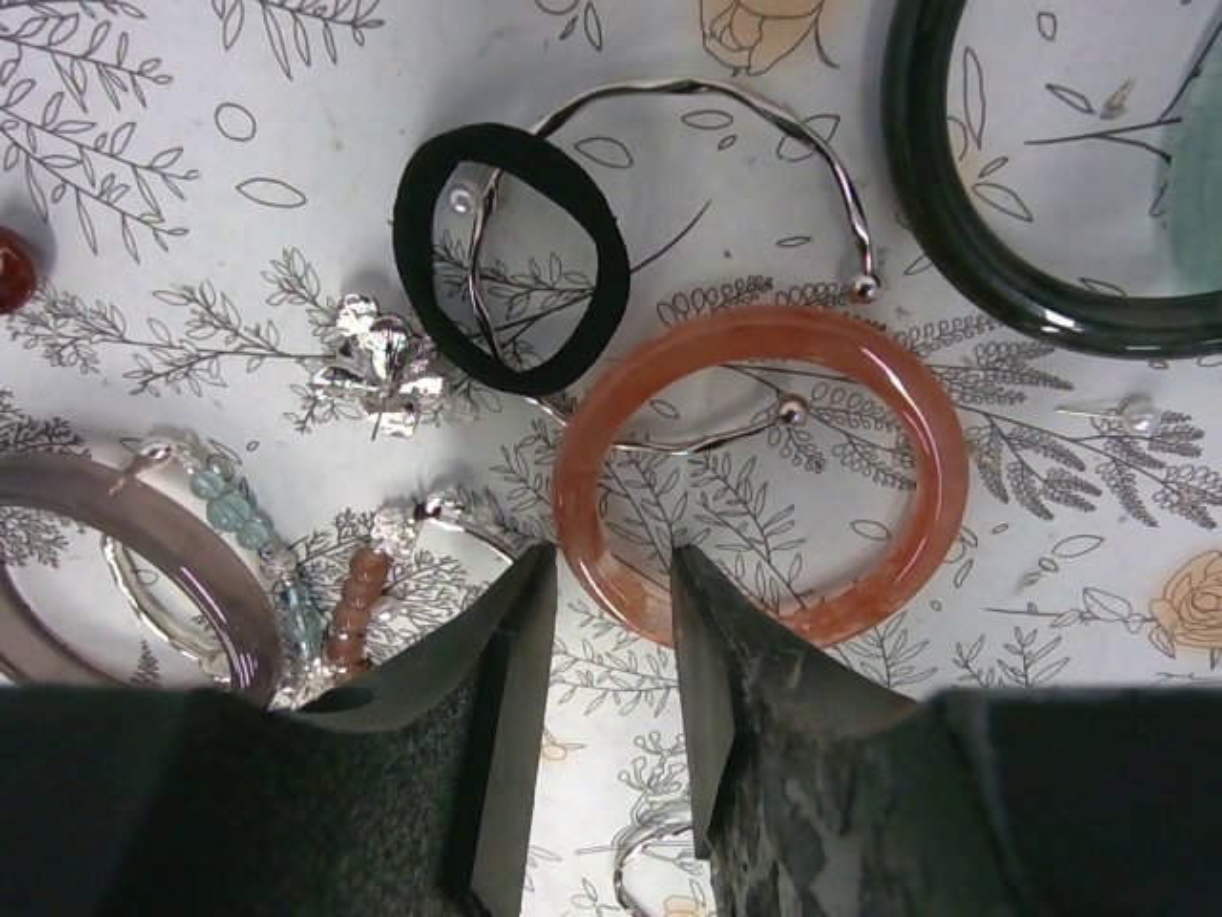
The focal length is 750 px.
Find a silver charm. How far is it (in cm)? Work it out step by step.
Location: (379, 373)
Endpoints: (337, 354), (441, 396)
Span in pixels = √((441 − 337)² + (396 − 354)²) = 112 px
Actual span ≈ 2.1 cm
Depth = focal length × actual span ÷ span in pixels = 750 × 2.1 ÷ 112 = 14.1 cm
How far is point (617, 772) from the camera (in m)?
0.186
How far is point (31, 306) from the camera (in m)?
0.136
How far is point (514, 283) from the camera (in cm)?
12.5
